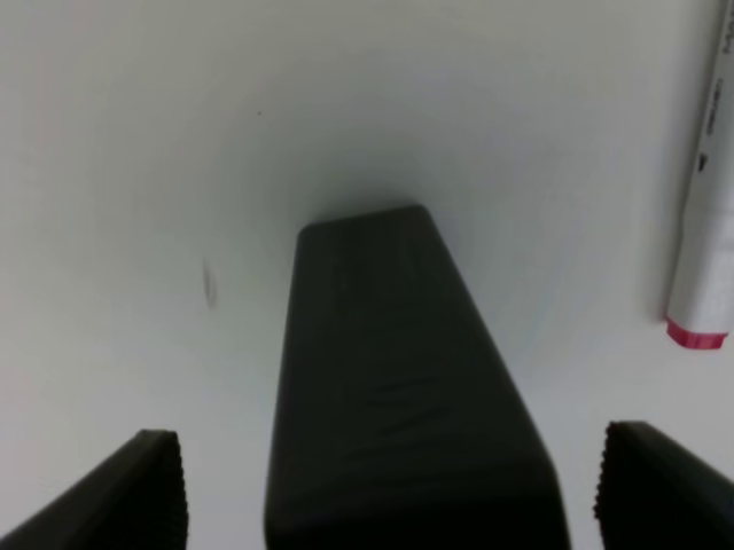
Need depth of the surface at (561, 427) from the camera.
Looks like 220 millimetres.
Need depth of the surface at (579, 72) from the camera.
Looks like 176 millimetres.
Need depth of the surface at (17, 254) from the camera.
Looks like 191 millimetres.
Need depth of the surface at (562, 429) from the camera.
Looks like 220 millimetres.
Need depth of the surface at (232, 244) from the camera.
Looks like 192 millimetres.
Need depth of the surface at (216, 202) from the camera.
Looks like 187 millimetres.
